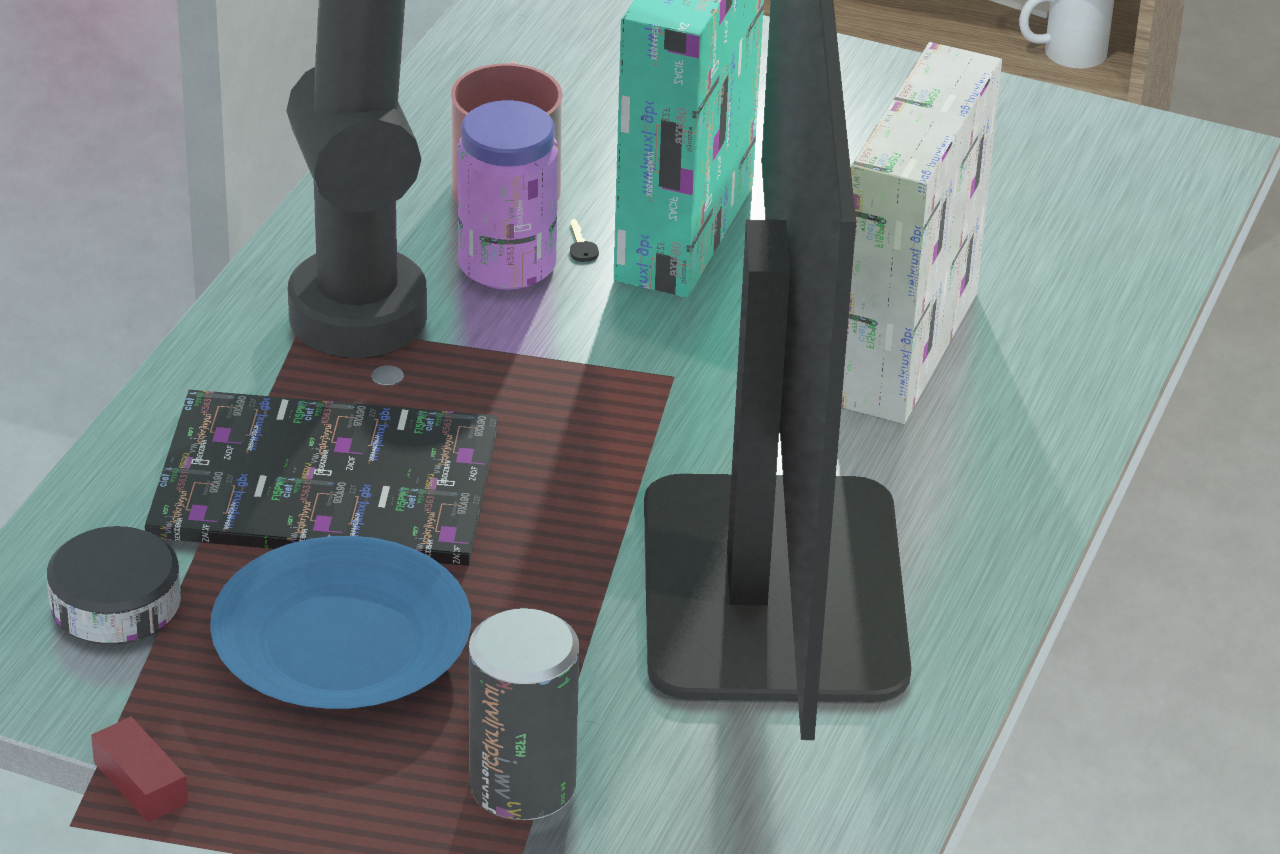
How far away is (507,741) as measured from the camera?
215.4 cm

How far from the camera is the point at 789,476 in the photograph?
218.1cm

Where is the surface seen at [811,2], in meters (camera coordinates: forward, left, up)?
(2.055, -0.098, 0.244)

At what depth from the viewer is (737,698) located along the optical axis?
2.286m

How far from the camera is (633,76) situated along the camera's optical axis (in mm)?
2526

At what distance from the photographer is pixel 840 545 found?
7.865 ft

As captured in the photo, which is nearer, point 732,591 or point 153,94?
point 732,591

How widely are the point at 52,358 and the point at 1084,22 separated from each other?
1216mm

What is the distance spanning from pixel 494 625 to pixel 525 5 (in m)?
0.910

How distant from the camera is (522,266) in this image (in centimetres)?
261.2

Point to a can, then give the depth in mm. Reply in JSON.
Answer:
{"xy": [113, 585], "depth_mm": 2306}

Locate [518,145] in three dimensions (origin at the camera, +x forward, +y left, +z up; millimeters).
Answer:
(2555, 87, 201)

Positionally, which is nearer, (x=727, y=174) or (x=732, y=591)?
(x=732, y=591)

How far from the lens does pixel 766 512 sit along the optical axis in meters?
2.298

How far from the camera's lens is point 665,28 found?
2493mm

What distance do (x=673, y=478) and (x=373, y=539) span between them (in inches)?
8.57

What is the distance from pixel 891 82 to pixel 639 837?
876mm

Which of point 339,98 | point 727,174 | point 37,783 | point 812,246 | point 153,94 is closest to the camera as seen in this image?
point 812,246
